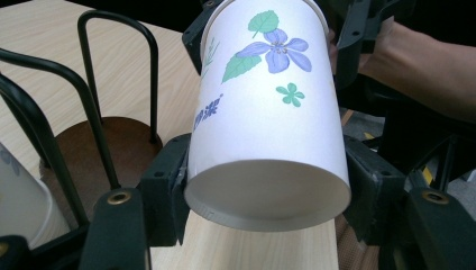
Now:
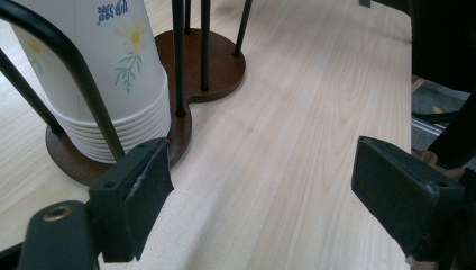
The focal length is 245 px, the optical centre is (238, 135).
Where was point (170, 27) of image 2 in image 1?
[82, 116]
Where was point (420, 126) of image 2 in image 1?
hidden
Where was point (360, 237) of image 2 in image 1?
out of view
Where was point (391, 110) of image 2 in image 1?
hidden
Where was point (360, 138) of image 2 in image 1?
on the gripper
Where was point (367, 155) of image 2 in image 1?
on the gripper
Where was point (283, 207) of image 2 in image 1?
out of view
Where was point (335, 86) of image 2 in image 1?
hidden
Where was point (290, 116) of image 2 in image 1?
hidden
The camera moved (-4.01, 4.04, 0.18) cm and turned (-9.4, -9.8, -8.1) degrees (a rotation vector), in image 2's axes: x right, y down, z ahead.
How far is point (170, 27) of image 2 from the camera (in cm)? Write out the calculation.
In image 1: (82, 116)
Lens distortion: small
Without the rotation = (82, 116) rotated by (9.4, 9.8, 8.1) degrees = (138, 60)
Parallax in y = 60 - 27 = 33 px
Pixels from centre = 60 - 135 = -75 px
Depth = (focal length * move down - pixels from centre * move ahead) / parallax = (245 * 4.04 - (-75) * 0.18) / 33 = (989.8 - (-13.5)) / 33 = 1003.3 / 33 = 30.4 cm
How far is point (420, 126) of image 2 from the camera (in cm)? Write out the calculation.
In image 1: hidden, so can't triangulate
Depth: about 119.7 cm
